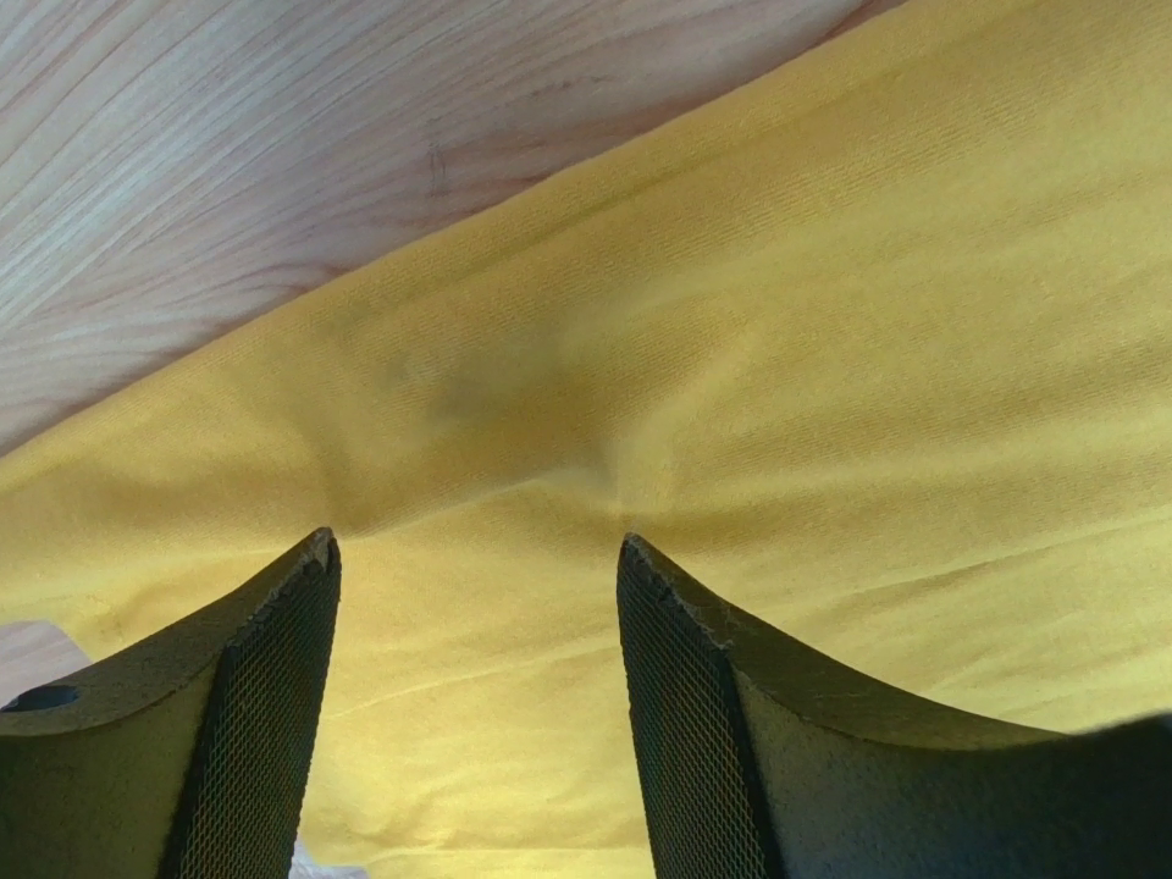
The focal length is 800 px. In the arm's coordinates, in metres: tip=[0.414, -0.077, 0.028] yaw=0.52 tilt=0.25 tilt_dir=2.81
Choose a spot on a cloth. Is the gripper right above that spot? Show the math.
Cloth: pixel (835, 346)
Going straight down, the gripper lands at: (482, 521)
Error right in the picture ≈ 0.054 m
Error up in the picture ≈ 0.044 m
Picture right, in the arm's axes = (cos(yaw), sin(yaw)) = (cos(0.52), sin(0.52)) = (0.868, 0.497)
Picture up, in the arm's axes = (-sin(yaw), cos(yaw)) = (-0.497, 0.868)
Move = error right × picture right + error up × picture up = 0.054 × (0.868, 0.497) + 0.044 × (-0.497, 0.868) = (0.025, 0.065) m
Goal = tip + move = (0.414, -0.077) + (0.025, 0.065) = (0.439, -0.012) m
Distance to move = √(0.025² + 0.065²) = 0.070 m
Lined up (within 0.02 m)? 0.070 ≥ 0.02, so no
